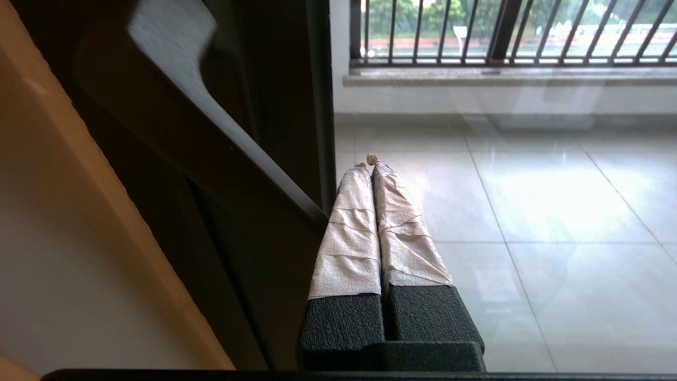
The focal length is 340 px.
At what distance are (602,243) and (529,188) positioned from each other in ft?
1.16

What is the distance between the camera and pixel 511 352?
1.06m

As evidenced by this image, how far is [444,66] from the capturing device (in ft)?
5.91

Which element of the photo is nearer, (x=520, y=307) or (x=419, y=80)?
(x=520, y=307)

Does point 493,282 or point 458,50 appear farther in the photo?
point 458,50

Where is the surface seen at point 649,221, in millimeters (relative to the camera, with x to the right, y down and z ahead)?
(1317, 116, 1434)

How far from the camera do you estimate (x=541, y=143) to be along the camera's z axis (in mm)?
1780

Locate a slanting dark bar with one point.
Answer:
(237, 137)

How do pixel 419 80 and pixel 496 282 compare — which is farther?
pixel 419 80

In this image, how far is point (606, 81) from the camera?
1762 millimetres

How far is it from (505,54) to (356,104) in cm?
82.5

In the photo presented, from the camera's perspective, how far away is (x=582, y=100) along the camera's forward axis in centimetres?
178.4

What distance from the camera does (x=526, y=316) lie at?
3.757 ft

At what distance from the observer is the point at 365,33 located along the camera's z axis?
1.73 meters

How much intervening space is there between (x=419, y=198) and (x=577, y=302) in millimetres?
686

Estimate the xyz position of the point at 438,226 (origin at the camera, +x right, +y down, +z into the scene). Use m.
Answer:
(0.406, 0.131, 1.403)

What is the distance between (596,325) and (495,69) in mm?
1290

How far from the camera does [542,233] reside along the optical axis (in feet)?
4.55
